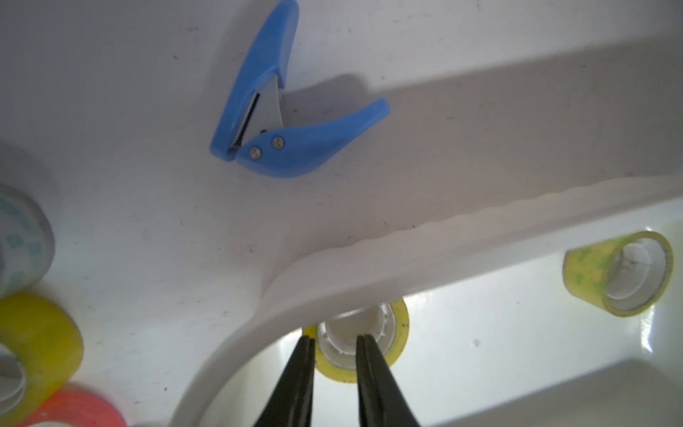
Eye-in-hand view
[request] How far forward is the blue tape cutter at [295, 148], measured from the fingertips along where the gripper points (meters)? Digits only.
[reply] 0.026
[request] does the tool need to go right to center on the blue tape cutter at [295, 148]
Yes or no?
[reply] no
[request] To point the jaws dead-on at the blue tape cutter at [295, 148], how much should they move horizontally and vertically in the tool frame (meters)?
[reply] left 0.016 and up 0.067
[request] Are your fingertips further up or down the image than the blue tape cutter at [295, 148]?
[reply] down
